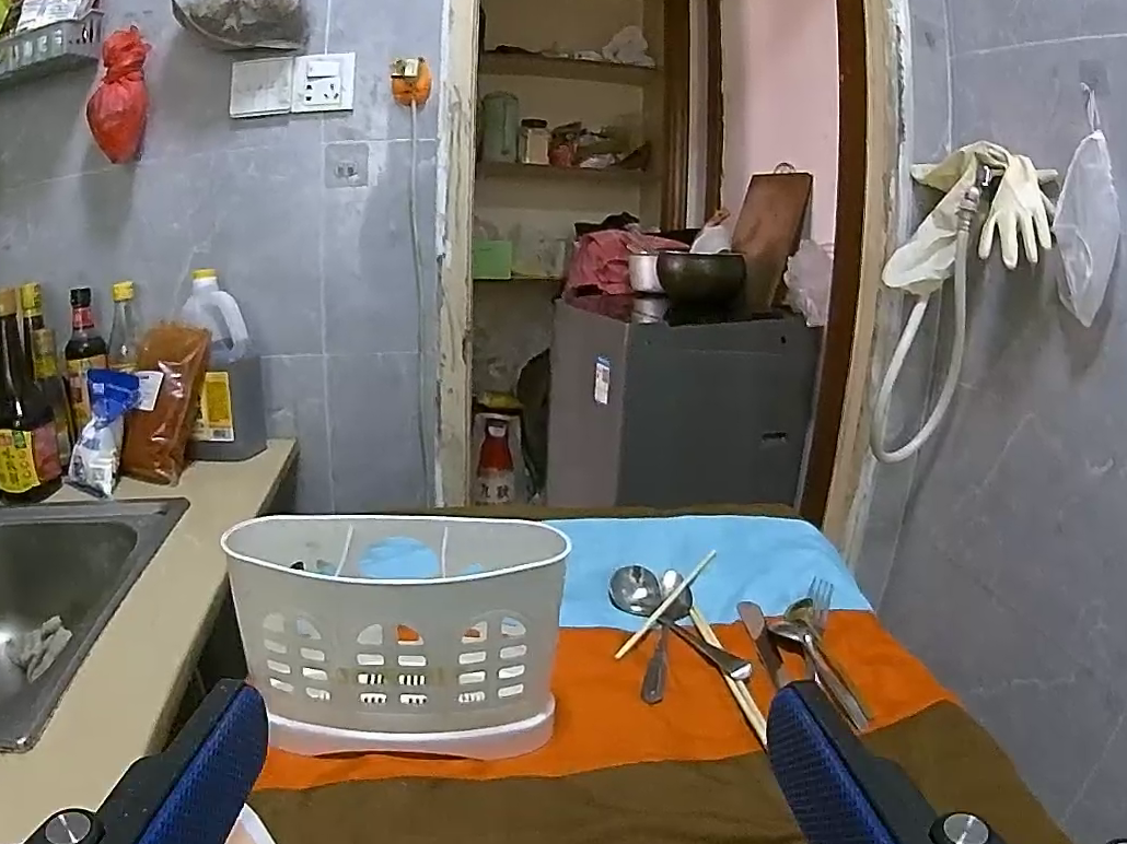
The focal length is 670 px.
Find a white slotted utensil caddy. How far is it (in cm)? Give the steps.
Location: (437, 663)
Opposite edges: (241, 632), (555, 639)
Span in pixels = √((555 - 241)² + (639 - 632)²) = 314 px
Real span ≈ 17.6 cm
Depth = focal length · real span / span in pixels = 670 · 17.6 / 314 = 37.6 cm
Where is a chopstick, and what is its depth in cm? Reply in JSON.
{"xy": [680, 588], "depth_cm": 54.9}
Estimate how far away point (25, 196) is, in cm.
72.6
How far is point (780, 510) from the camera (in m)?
0.70
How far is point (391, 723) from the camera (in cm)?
36.2
